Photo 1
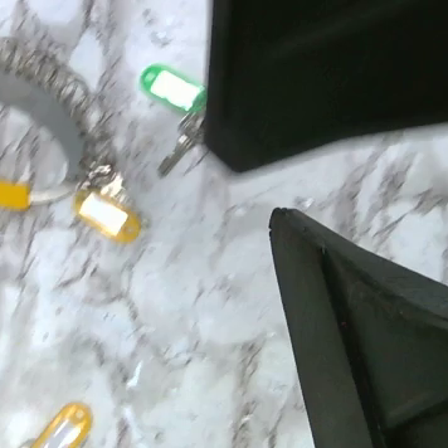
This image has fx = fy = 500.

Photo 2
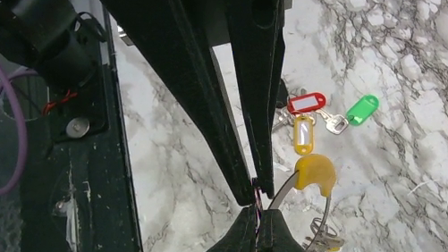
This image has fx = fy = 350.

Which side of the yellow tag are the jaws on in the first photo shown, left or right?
right
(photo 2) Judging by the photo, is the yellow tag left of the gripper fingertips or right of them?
right
